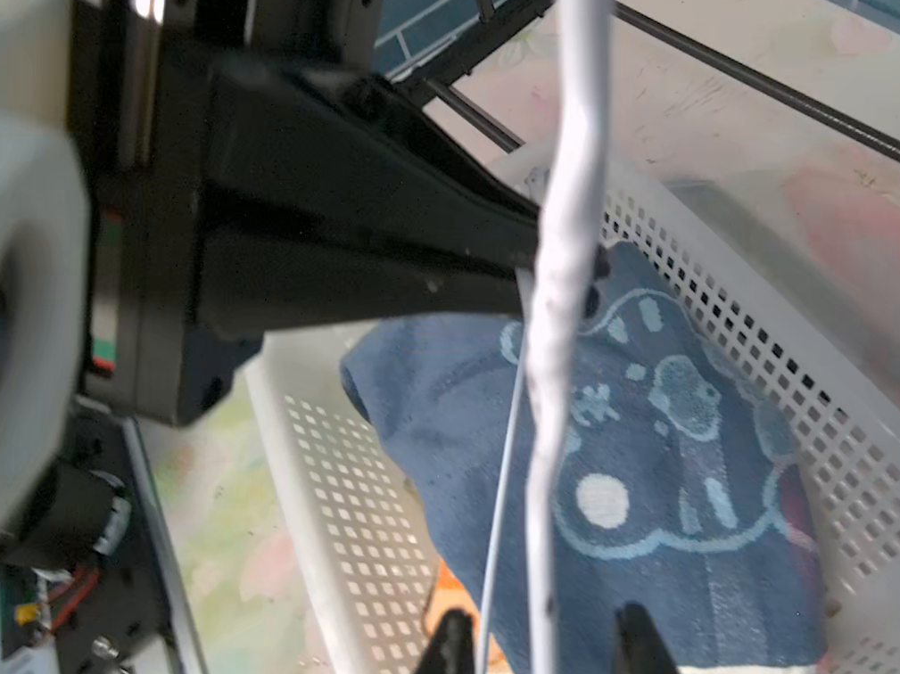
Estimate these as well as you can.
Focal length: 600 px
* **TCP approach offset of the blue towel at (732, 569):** 13.7 centimeters
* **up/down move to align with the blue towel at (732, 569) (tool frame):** down: 15.0 centimeters
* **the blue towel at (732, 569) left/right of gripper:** right
